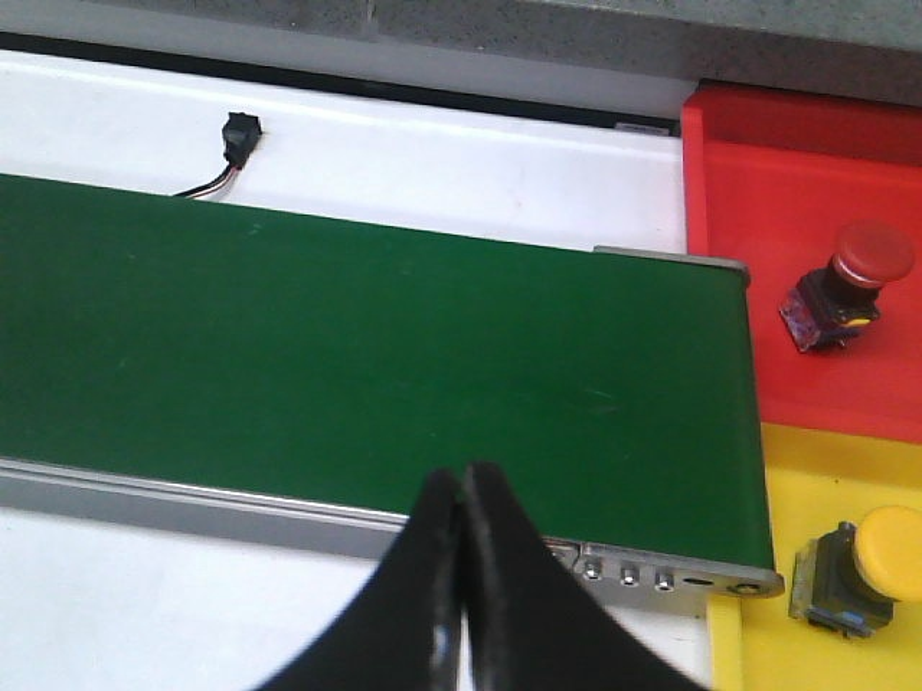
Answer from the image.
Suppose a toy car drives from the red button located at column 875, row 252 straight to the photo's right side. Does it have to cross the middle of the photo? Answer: no
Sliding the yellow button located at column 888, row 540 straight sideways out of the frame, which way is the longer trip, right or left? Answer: left
